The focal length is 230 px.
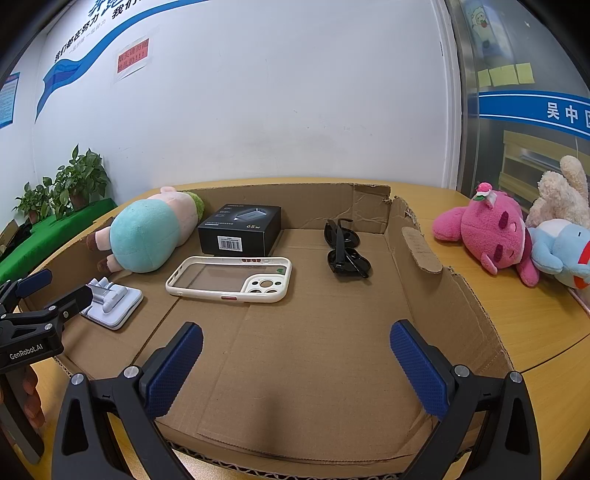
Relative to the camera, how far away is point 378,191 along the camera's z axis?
0.335m

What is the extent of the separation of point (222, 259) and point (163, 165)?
2.752ft

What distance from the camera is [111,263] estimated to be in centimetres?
23.8

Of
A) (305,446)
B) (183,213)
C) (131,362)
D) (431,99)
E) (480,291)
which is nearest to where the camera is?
(305,446)

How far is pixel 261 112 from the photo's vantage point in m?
0.704

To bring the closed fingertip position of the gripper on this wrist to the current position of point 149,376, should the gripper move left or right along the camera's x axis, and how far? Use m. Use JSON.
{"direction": "left", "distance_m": 0.053}

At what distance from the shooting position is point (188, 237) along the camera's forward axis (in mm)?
341

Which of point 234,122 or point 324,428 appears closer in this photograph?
point 324,428

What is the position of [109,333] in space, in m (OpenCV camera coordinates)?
(-0.203, 0.085, 0.176)

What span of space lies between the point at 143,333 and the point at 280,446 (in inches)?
6.70

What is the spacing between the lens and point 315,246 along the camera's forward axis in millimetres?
329

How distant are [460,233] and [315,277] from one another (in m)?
0.280

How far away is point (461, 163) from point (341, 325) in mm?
895

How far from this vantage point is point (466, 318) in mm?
118

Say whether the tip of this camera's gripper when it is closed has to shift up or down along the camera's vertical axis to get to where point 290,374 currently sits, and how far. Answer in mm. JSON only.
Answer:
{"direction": "down", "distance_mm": 54}

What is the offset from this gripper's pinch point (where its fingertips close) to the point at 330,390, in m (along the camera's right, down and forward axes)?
(0.025, 0.061, 0.015)

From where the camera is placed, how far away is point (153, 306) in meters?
0.221

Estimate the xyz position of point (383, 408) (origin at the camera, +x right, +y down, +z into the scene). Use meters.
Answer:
(0.063, 0.108, 0.125)

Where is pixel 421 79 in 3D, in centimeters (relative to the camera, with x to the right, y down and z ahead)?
(47.1, -65.6, 55.1)

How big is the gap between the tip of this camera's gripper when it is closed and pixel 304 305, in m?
0.097

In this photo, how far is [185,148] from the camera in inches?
31.18

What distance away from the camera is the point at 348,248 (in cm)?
28.4

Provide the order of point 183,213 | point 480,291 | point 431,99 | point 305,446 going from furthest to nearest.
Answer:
point 431,99 > point 183,213 > point 480,291 > point 305,446

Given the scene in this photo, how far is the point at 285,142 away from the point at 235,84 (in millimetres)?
313

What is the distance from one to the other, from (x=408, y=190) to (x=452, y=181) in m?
0.286

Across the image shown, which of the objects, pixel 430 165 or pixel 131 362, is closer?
pixel 131 362

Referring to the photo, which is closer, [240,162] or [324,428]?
[324,428]
